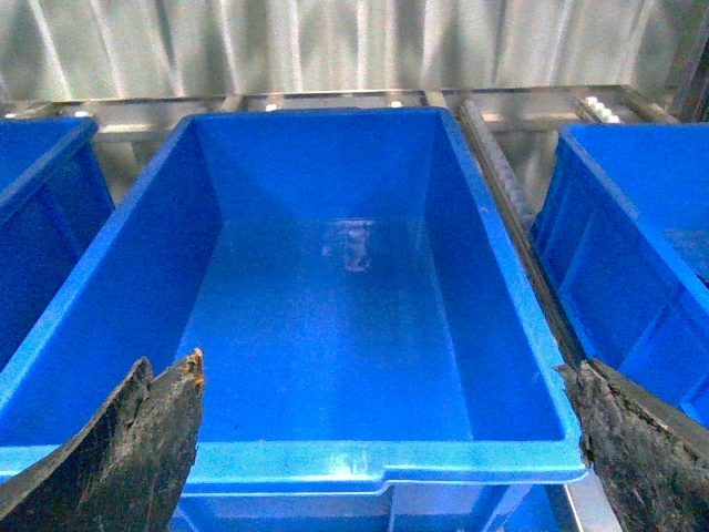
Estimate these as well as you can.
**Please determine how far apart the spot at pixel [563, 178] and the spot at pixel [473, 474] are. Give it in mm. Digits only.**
448

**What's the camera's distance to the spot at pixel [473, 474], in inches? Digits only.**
8.7

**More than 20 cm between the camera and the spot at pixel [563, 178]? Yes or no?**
Yes.

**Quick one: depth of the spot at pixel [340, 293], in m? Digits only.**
0.599

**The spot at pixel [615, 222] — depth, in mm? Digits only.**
442

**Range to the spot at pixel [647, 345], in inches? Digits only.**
15.4

